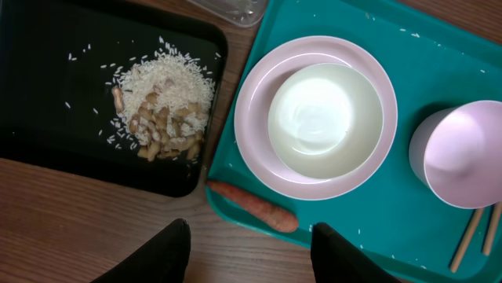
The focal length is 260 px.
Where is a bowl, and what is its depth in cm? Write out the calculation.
Location: (325, 113)
Opposite edges: (268, 121), (383, 121)
Span in pixels = 383 - 268 = 115 px
True span ≈ 12.4 cm
Depth = focal length * true span / span in pixels = 260 * 12.4 / 115 = 28.0 cm
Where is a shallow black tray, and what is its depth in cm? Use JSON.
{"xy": [49, 27], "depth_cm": 28.2}
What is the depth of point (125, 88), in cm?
29.3
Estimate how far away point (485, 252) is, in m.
0.339
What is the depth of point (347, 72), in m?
0.273
